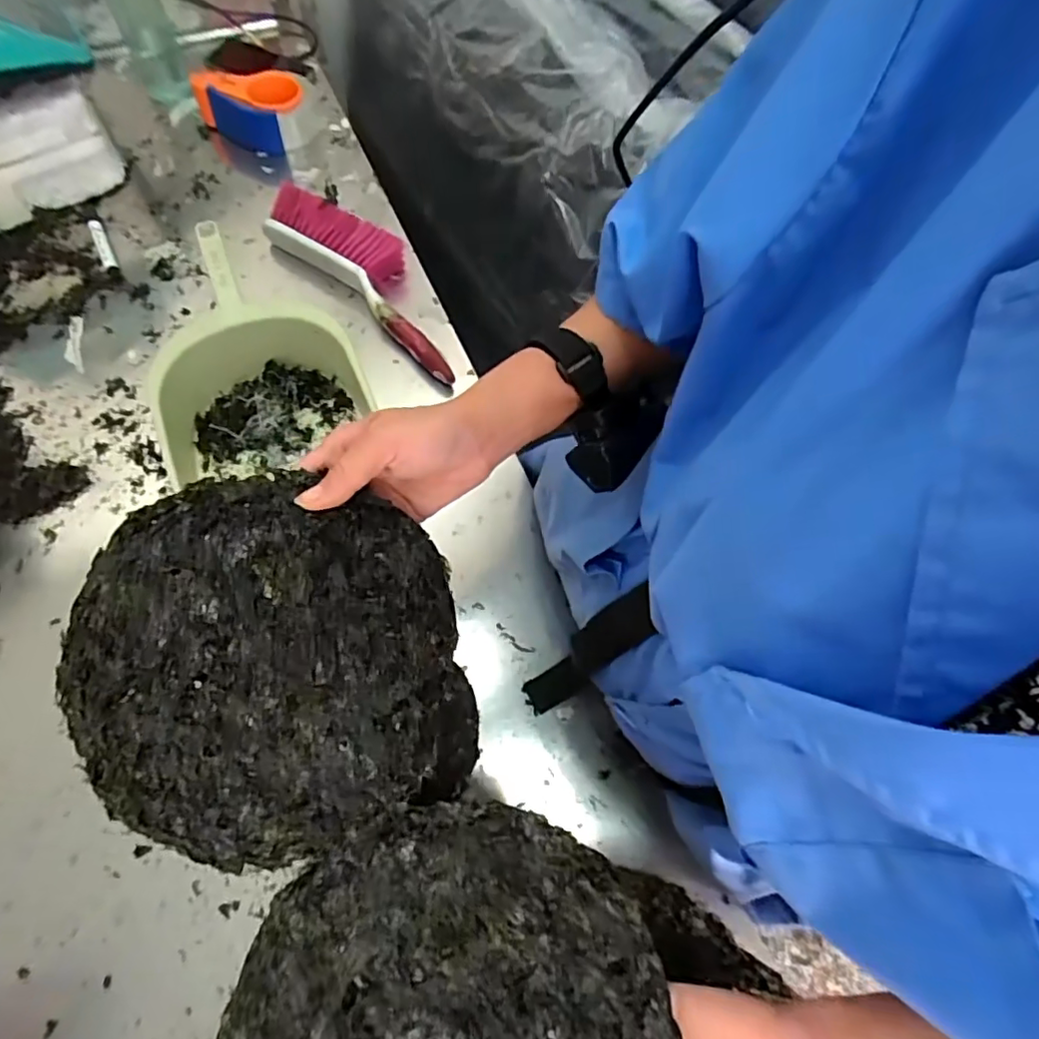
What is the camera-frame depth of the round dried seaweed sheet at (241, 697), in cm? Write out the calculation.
Edges: (55, 687), (471, 687)
True size parallel to the image plane: about 21.6 cm
Apparent size = 471 - 55 = 416 px
Focal length: about 590 px
Depth = focal length * true size / apparent size = 590 * 21.6 / 416 = 30.6 cm
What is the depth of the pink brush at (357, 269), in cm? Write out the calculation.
Edges: (265, 222), (455, 381)
True size parallel to the image plane: about 30.6 cm
Apparent size = sqrt((455 - 265)^2 + (381 - 222)^2) = 248 px
Depth = focal length * true size / apparent size = 590 * 30.6 / 248 = 72.8 cm
